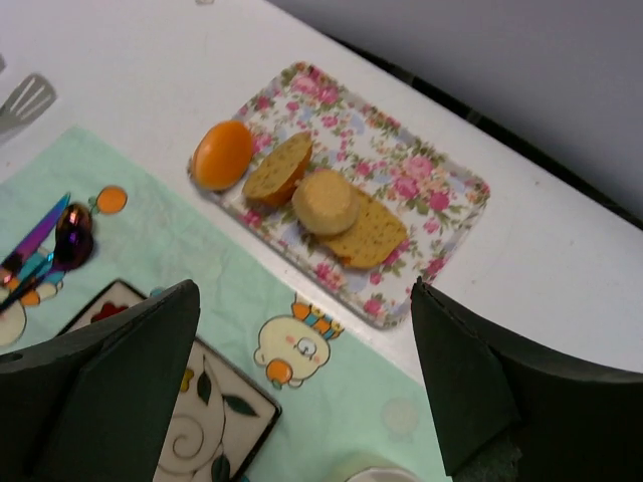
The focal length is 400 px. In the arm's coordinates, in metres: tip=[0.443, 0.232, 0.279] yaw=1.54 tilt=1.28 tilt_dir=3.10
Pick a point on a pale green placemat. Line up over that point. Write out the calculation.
Pale green placemat: at (358, 404)
Where the gripper would land: (301, 364)
Error right in the picture ≈ 0.055 m
Error up in the picture ≈ -0.036 m
Picture right, in the arm's axes = (cos(yaw), sin(yaw)) = (cos(1.54), sin(1.54)) = (0.031, 1.000)
Picture up, in the arm's axes = (-sin(yaw), cos(yaw)) = (-1.000, 0.031)
Move = error right * picture right + error up * picture up = 0.055 * (0.031, 1.000) + (-0.036) * (-1.000, 0.031) = (0.038, 0.054) m
Goal = tip + move = (0.443, 0.232) + (0.038, 0.054) = (0.481, 0.286) m
Distance to move = sqrt(0.038^2 + 0.054^2) = 0.066 m
Lined up to begin with (within 0.02 m)? 0.066 >= 0.02, so no
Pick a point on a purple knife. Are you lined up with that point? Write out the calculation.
Purple knife: at (14, 261)
Where the gripper would land: (301, 364)
Error right in the picture ≈ -0.303 m
Error up in the picture ≈ 0.098 m
Picture right, in the arm's axes = (cos(yaw), sin(yaw)) = (cos(1.54), sin(1.54)) = (0.031, 1.000)
Picture up, in the arm's axes = (-sin(yaw), cos(yaw)) = (-1.000, 0.031)
Move = error right * picture right + error up * picture up = -0.303 * (0.031, 1.000) + 0.098 * (-1.000, 0.031) = (-0.107, -0.300) m
Goal = tip + move = (0.443, 0.232) + (-0.107, -0.300) = (0.336, -0.068) m
Distance to move = sqrt((-0.107)^2 + (-0.300)^2) = 0.319 m
Lined up (within 0.02 m)? 0.319 >= 0.02, so no
